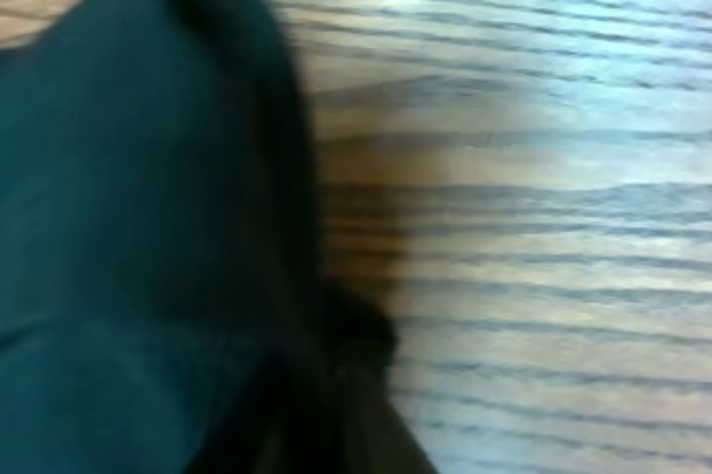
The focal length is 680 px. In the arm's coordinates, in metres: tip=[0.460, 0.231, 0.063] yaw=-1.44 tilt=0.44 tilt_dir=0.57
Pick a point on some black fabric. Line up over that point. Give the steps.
Black fabric: pixel (30, 322)
Going straight down, the gripper lands at: (365, 290)
Offset right in the picture ~ -0.083 m
Offset up in the picture ~ -0.011 m
Picture right, in the arm's axes = (cos(yaw), sin(yaw)) = (cos(-1.44), sin(-1.44)) = (0.130, -0.991)
Picture up, in the arm's axes = (-sin(yaw), cos(yaw)) = (0.991, 0.130)
Move = offset right * picture right + offset up * picture up = -0.083 * (0.130, -0.991) + (-0.011) * (0.991, 0.130) = (-0.022, 0.081) m
Goal = tip + move = (0.460, 0.231) + (-0.022, 0.081) = (0.438, 0.312) m
Distance to move = sqrt((-0.022)**2 + 0.081**2) = 0.084 m
Lined up already (within 0.02 m)? 0.084 >= 0.02, so no
